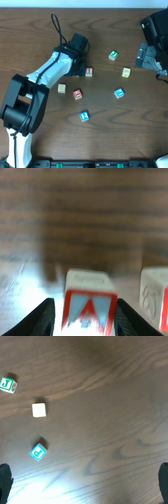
Current distance from fingertips to the block at 89,307 in centimeters? Tell me briefly.
Answer:
The separation between the fingertips and the block at 89,307 measures 1.2 cm.
